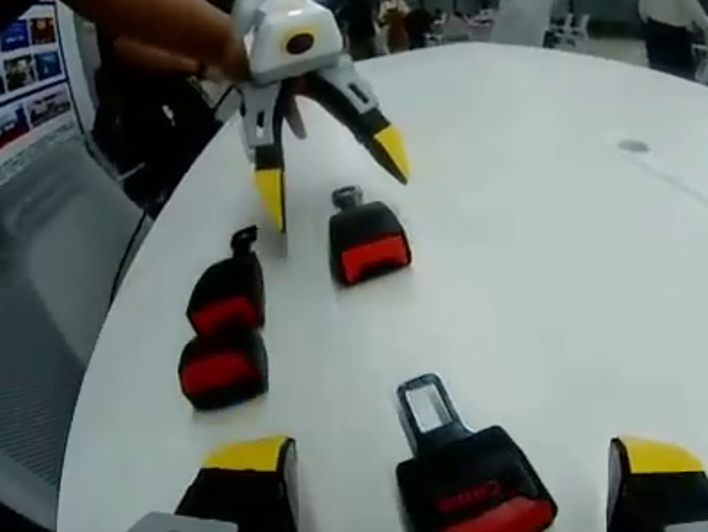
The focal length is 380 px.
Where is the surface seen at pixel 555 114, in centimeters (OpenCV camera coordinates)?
(30.4, -24.5, 49.6)

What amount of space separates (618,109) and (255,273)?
0.61m

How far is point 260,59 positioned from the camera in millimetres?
249

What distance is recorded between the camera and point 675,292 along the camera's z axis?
177 millimetres

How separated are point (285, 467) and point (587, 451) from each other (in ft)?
0.43

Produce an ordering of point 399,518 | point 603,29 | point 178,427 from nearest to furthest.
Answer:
point 399,518 < point 178,427 < point 603,29

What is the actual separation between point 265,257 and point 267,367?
0.458 feet

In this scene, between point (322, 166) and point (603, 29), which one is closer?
point (322, 166)

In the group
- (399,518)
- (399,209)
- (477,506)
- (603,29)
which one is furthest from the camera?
(603,29)

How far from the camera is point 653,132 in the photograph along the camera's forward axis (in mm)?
390

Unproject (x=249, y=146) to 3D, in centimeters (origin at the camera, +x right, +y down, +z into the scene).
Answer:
(-8.7, -9.5, 28.7)

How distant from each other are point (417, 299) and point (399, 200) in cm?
15.2

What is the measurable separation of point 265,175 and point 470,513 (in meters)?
0.26

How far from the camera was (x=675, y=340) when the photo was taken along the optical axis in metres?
0.15

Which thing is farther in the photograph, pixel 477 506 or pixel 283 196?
pixel 283 196

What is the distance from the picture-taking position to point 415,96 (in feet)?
2.43

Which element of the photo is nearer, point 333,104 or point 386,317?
point 386,317

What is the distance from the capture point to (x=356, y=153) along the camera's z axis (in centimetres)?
52.4

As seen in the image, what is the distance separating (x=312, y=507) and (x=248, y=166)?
579 mm

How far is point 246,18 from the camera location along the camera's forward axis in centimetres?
24.8

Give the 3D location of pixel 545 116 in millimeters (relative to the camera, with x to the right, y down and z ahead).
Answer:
(284, -238, 497)

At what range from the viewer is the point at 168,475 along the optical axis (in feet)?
0.59

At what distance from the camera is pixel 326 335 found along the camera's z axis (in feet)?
0.79
